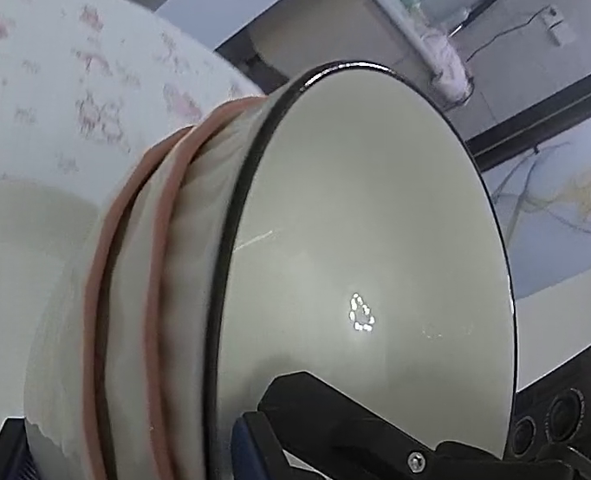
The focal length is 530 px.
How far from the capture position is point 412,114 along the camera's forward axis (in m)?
0.137

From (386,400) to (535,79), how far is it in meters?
2.076

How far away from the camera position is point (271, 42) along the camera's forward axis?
1516 millimetres

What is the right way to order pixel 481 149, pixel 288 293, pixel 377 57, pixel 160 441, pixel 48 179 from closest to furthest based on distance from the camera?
pixel 160 441 < pixel 288 293 < pixel 48 179 < pixel 377 57 < pixel 481 149

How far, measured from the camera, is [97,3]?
16.73 inches

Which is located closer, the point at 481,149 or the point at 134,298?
the point at 134,298

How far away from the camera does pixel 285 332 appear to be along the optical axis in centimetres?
14.1

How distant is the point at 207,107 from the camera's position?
49.3cm

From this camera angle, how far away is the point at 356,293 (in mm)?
152

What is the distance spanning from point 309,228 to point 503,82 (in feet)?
6.866

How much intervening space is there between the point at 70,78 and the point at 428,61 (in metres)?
1.557

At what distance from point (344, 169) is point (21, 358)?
0.601 feet

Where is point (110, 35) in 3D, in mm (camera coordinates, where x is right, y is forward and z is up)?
(-150, 418, 181)

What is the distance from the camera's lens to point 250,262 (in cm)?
13.4

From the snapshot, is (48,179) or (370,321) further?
(48,179)

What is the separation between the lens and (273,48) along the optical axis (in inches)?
60.02

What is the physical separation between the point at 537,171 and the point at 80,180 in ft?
6.339

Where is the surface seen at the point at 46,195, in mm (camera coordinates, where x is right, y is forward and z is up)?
(-119, 236, 23)

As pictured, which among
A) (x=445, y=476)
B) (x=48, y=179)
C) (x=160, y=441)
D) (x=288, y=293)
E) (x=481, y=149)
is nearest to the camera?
(x=160, y=441)

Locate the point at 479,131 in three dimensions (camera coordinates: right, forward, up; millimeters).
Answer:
(741, 1977, 423)

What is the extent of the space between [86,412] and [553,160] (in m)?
2.106

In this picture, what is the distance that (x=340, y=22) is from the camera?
4.781ft
